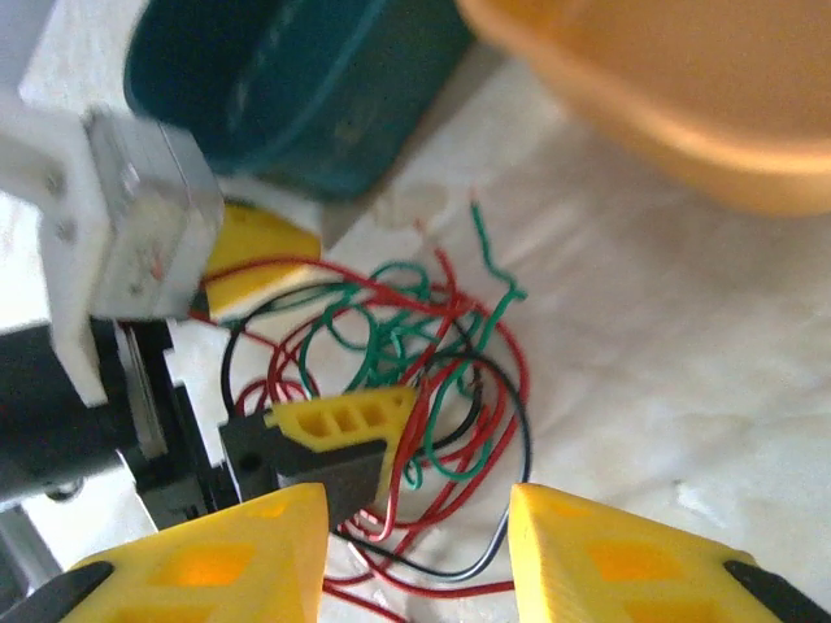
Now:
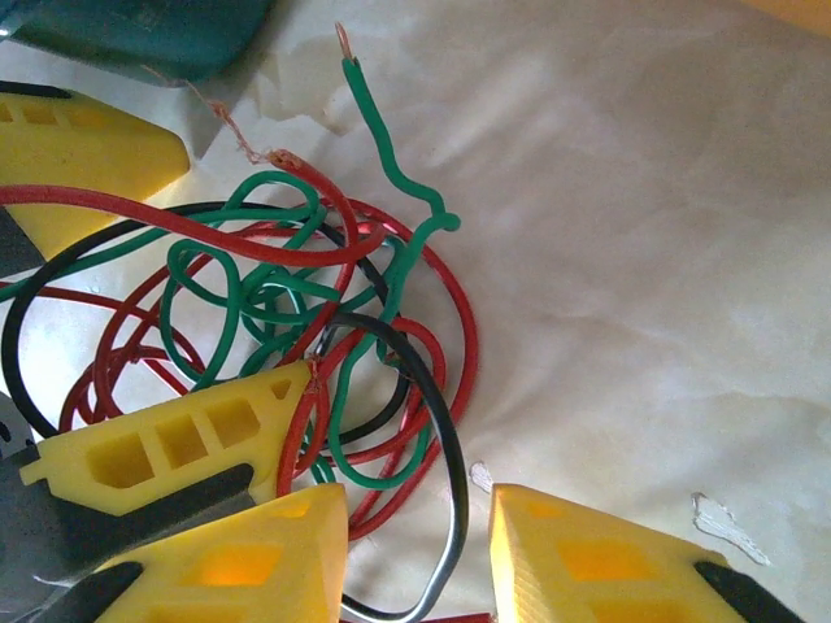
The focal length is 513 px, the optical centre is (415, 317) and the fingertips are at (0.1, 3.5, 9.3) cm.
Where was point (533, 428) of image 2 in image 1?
[564, 440]
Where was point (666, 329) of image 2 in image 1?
[653, 372]
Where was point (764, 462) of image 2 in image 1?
[716, 458]
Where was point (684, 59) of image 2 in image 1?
[659, 211]
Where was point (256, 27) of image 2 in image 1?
[383, 171]
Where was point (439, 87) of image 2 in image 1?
[507, 217]
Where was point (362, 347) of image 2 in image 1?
[455, 375]
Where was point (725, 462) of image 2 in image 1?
[692, 459]
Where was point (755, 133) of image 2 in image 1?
[701, 255]
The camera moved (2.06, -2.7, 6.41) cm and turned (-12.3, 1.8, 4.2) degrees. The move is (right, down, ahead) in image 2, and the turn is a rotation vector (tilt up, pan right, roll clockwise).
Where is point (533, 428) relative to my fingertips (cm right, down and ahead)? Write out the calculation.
Match in image 1: (564, 440)
Lens distortion: small
With the camera's turn undone = (564, 440) rotated by (12.3, -1.8, -4.2) degrees = (547, 317)
Shift in y = 317 − 428 = -111 px
Pixels from centre = 317 − 317 = 0 px
Depth = (focal length × move down − pixels from centre × move ahead) / shift = (513 × (-2.7) − 0 × 6.41) / (-111) = (-1385.1 − 0) / (-111) = -1385.1 / (-111) = 12.5 cm
Right of the camera = (x − centre x) × depth / focal length = (533 − 415) × 12.5 / 513 = 2.9 cm
Down from the camera = (y − centre y) × depth / focal length = (428 − 317) × 12.5 / 513 = 2.7 cm
From the fingertips = (right, down, depth) − fingertips = (2.9, 2.7, 12.5) − (0.1, 3.5, 9.3) = (2.8, -0.8, 3.2) cm
Between the fingers? no
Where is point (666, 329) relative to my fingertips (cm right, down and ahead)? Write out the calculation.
Match in image 1: (653, 372)
Lens distortion: small
With the camera's turn undone = (653, 372) rotated by (12.3, -1.8, -4.2) degrees = (634, 245)
Shift in y = 245 − 329 = -84 px
Pixels from centre = 245 − 317 = -72 px
Depth = (focal length × move down − pixels from centre × move ahead) / shift = (513 × (-2.7) − (-72) × 6.41) / (-84) = (-1385.1 − (-461.52)) / (-84) = -923.58 / (-84) = 11.0 cm
Right of the camera = (x − centre x) × depth / focal length = (666 − 415) × 11.0 / 513 = 5.4 cm
Down from the camera = (y − centre y) × depth / focal length = (329 − 317) × 11.0 / 513 = 0.3 cm
From the fingertips = (right, down, depth) − fingertips = (5.4, 0.3, 11.0) − (0.1, 3.5, 9.3) = (5.3, -3.2, 1.7) cm
Between the fingers? no
